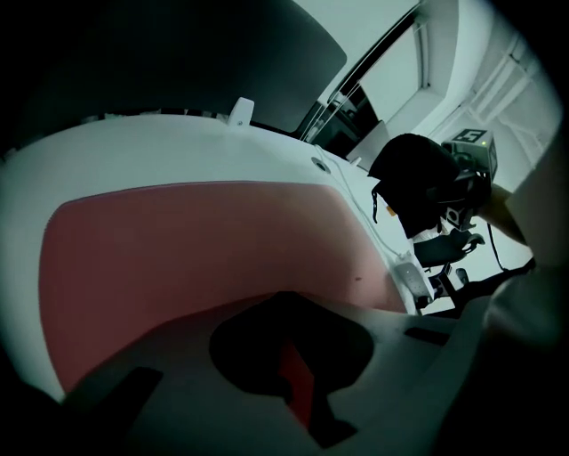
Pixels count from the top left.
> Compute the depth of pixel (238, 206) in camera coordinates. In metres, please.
0.132 m
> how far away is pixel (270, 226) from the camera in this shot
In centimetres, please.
13.9 cm
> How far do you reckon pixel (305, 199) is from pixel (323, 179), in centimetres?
12.2 cm
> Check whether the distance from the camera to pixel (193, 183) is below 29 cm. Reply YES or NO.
YES
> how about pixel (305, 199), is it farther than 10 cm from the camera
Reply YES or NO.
YES
